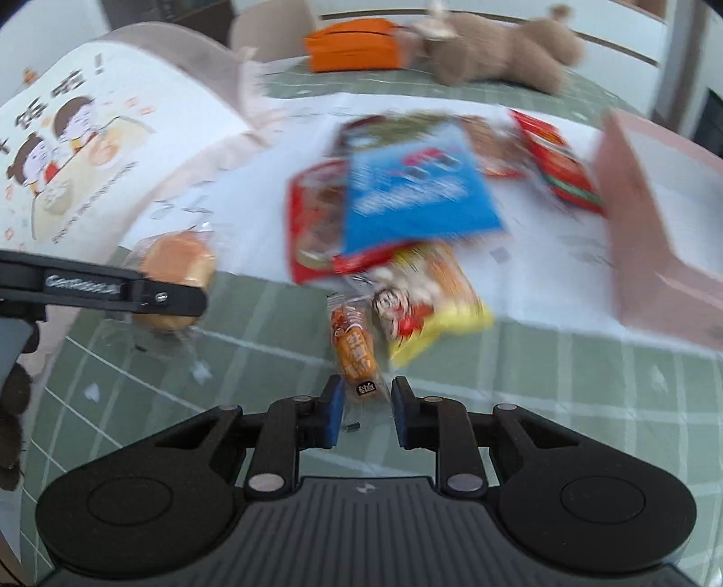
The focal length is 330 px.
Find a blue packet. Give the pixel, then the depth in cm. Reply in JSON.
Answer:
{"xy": [416, 190], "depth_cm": 19.3}

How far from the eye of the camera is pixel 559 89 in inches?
13.33

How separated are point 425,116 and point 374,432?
0.728 feet

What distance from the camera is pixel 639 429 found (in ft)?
0.454

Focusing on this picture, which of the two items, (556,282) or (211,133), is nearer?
(556,282)

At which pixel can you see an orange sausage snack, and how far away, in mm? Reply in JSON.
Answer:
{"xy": [355, 347], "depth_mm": 157}

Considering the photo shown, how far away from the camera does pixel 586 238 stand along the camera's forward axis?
0.215m

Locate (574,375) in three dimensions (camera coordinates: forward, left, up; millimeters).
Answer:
(164, -121, -41)

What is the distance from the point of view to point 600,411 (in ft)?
0.492

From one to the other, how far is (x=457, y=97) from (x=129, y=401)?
459 millimetres

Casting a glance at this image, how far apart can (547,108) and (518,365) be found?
0.357 meters

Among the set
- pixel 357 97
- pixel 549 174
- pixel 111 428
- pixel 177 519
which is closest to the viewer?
pixel 177 519

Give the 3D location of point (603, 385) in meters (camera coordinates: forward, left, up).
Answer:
(0.157, -0.140, -0.048)

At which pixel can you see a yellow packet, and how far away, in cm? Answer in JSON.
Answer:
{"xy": [429, 297], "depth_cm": 16.9}

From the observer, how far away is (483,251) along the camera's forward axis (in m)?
0.218

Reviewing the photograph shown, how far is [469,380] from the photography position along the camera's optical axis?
173 mm

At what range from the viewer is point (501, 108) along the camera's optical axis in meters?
0.333

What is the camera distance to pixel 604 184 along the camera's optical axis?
9.32 inches

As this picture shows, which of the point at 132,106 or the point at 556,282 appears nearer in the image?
the point at 556,282

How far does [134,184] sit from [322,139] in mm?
201
